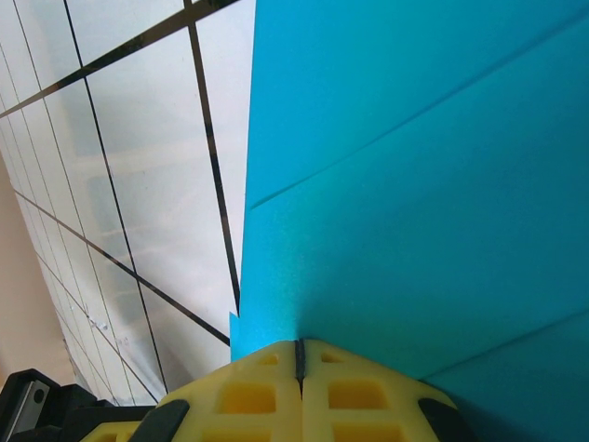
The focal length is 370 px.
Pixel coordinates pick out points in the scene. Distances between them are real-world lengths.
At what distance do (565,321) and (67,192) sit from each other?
0.295m

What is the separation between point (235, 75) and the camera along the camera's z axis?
0.084 m

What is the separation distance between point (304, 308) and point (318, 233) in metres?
0.022

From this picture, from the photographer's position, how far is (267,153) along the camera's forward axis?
8.3 cm

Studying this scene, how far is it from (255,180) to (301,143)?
1.9cm

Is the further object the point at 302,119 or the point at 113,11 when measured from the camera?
the point at 113,11

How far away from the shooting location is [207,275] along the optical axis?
0.126m

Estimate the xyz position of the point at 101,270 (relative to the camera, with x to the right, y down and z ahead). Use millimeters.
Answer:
(-132, 34, 251)

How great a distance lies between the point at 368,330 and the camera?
0.249 feet

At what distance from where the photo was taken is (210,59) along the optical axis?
89mm

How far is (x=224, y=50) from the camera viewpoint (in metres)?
0.084

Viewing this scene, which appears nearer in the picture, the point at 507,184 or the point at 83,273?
the point at 507,184

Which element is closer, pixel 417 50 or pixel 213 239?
pixel 417 50

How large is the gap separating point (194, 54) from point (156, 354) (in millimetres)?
173

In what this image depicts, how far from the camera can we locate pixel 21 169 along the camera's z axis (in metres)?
0.419

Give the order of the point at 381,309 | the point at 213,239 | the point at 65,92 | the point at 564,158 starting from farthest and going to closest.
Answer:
the point at 65,92, the point at 213,239, the point at 381,309, the point at 564,158

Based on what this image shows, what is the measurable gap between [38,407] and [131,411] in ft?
0.166

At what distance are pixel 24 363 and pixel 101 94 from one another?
0.700m

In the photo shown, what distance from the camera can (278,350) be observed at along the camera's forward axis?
0.082 meters

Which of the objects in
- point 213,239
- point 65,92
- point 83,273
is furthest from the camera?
point 83,273

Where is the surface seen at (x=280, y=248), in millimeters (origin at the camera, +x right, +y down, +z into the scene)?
(-3, 7, 90)

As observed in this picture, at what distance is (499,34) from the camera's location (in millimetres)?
45

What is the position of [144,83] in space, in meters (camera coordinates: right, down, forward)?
(-0.049, -0.045, 0.119)
